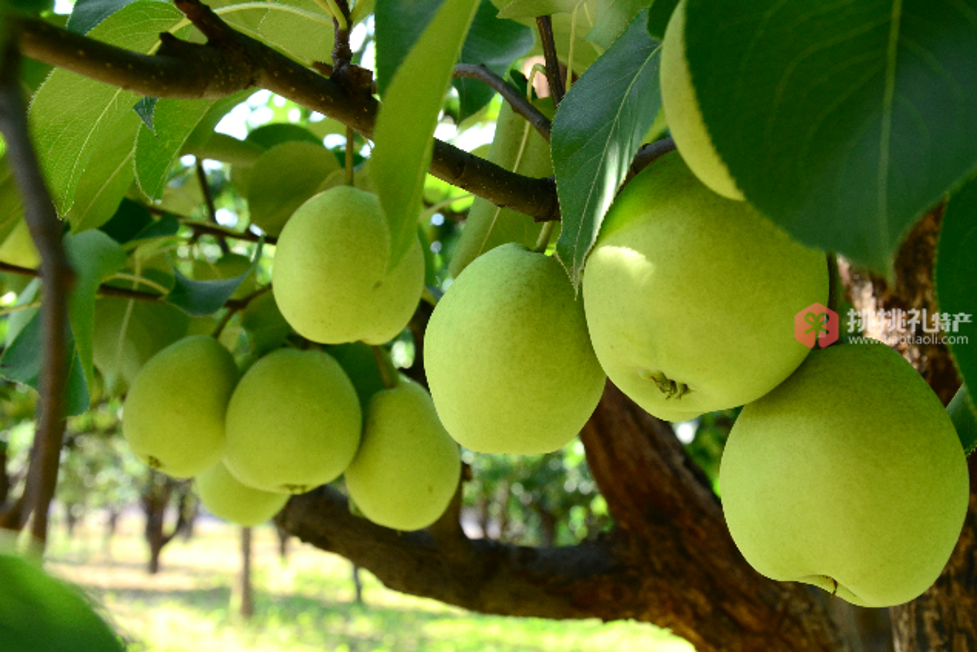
Pixel (634, 443) is how far from the camera in millimetres? Leave out the unit. 877
Checking: how far is the green pear seen at (695, 295) from the pear stem seen at (350, 157) in millimetres? Leave out the unit. 271
How much farther into the scene does pixel (365, 364) lie than the green pear seen at (695, 295) in millimetres? Leave out the unit. 388
From this vantage point, how far off is the green leaf seen at (601, 136) in millimetres? Leave out the unit. 396
Guess how far the pear stem seen at (350, 157) is from the lens. Measure in millimetres. Leave out the unit. 588
pixel (635, 494) further from lens than pixel (920, 487) Yes.
Checking: how far is the green leaf seen at (601, 136) from pixel (365, 364) in millimetres? Leave out the unit. 379
Checking: how far is pixel (634, 443) from pixel (635, 494) in millimetres? Leave out the unit. 37
